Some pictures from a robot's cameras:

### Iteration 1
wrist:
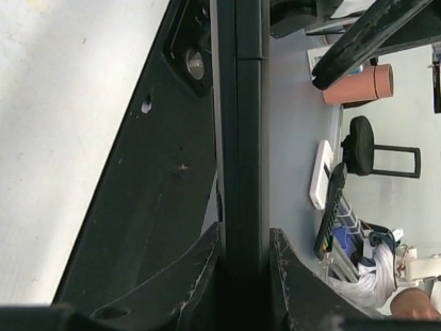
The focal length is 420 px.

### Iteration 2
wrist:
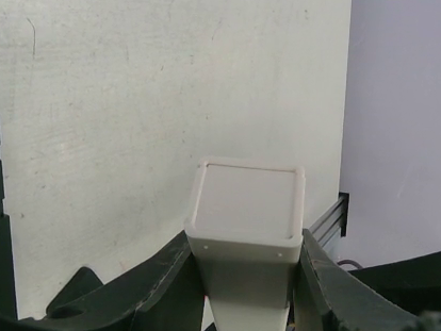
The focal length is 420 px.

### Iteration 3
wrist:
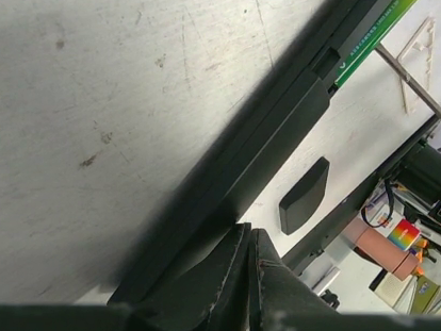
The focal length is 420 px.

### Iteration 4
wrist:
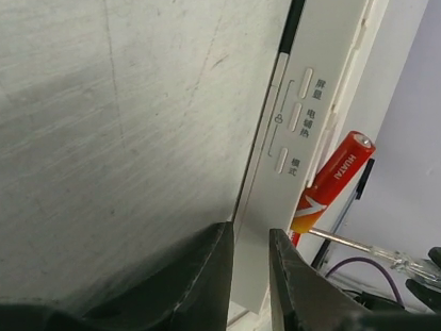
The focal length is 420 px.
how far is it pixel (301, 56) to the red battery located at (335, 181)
Approx. 0.05 m

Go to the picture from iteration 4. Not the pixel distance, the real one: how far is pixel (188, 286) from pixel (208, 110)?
Approx. 0.04 m

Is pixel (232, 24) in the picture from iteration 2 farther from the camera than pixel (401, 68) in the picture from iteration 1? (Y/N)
N

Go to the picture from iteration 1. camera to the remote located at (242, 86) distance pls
Approx. 0.09 m

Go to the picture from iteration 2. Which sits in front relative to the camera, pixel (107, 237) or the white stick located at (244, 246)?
The white stick located at (244, 246)

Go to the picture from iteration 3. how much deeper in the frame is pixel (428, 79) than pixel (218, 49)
Approx. 0.22 m

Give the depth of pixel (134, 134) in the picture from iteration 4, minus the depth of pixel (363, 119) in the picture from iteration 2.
-0.65 m

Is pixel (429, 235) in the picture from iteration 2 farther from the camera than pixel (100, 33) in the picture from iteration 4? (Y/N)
Y

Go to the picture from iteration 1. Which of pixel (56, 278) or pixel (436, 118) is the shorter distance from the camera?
Pixel (56, 278)

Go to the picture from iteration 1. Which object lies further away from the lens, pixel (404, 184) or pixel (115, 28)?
Pixel (404, 184)

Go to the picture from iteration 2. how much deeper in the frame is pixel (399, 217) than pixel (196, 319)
Approx. 0.62 m

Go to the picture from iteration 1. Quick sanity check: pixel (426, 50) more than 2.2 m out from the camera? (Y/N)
Y

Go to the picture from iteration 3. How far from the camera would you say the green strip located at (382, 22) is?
Approx. 0.13 m

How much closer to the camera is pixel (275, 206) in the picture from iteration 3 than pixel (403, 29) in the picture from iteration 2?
0.44 m

